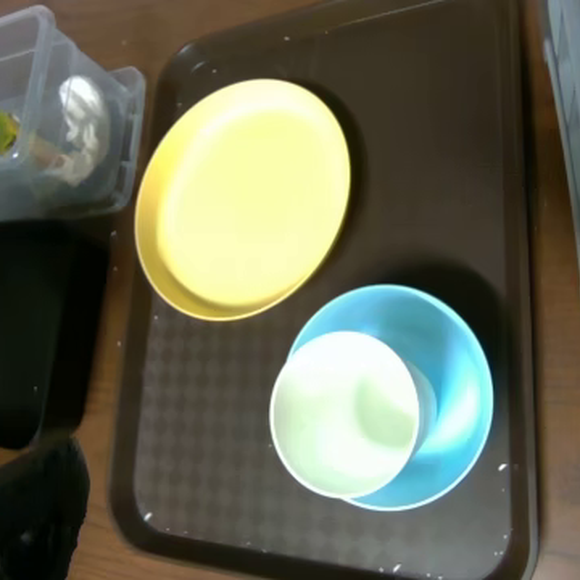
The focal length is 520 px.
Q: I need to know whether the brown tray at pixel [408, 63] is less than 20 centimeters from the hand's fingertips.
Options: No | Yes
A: No
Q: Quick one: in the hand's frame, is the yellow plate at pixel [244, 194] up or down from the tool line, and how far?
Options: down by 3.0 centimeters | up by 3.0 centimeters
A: down by 3.0 centimeters
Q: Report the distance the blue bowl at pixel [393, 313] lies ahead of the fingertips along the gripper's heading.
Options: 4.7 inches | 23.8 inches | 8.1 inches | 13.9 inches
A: 8.1 inches
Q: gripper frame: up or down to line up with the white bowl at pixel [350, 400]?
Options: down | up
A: down
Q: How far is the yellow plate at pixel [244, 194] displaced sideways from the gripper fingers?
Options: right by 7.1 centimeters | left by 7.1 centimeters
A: left by 7.1 centimeters
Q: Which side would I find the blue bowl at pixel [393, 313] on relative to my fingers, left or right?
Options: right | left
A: right
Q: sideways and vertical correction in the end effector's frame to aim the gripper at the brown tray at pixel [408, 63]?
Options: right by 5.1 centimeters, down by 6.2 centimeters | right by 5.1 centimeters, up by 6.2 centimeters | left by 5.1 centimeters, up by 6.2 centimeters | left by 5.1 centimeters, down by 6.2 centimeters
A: right by 5.1 centimeters, up by 6.2 centimeters
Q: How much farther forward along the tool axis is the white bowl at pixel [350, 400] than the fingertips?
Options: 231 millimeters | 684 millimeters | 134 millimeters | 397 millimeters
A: 134 millimeters
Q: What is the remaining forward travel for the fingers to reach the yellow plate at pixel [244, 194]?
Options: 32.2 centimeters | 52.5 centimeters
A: 32.2 centimeters
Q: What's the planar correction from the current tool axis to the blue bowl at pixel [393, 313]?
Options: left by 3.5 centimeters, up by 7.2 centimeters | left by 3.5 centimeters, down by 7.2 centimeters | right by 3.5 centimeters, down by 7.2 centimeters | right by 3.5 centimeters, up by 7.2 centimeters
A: right by 3.5 centimeters, down by 7.2 centimeters
